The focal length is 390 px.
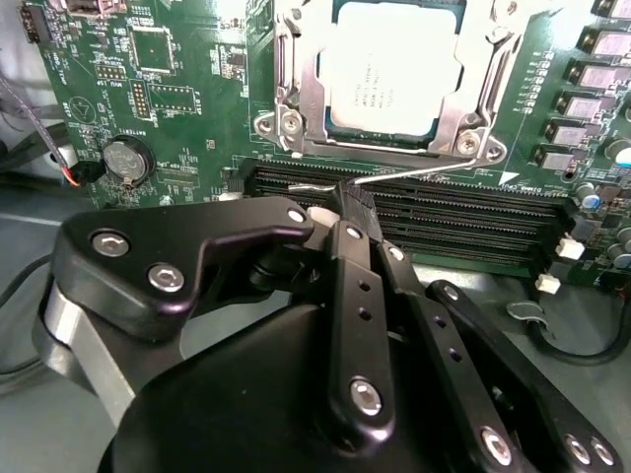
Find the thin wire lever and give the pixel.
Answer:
[427,170]

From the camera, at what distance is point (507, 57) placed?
0.433 ft

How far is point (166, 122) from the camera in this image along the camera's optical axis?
0.171 m

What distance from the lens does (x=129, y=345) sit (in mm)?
69

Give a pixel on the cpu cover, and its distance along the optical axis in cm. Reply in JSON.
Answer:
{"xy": [488, 74], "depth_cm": 13.5}

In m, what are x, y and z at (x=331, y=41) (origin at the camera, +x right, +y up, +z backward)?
(0.006, 0.067, -0.135)

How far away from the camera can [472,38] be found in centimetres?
12.9

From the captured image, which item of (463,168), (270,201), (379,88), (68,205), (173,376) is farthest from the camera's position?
(68,205)

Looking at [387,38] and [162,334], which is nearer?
[162,334]

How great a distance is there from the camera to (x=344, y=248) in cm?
11.1

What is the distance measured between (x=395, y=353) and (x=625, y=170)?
0.132 metres

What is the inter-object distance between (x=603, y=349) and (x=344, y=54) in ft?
0.528

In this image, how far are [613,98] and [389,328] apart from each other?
0.118 meters

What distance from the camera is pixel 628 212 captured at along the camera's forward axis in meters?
0.163

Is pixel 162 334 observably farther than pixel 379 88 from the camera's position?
No

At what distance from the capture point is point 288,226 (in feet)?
0.357

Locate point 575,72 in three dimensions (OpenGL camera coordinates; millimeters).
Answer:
(90, 56, -133)

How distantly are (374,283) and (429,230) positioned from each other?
91 millimetres

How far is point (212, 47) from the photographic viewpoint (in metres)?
0.149
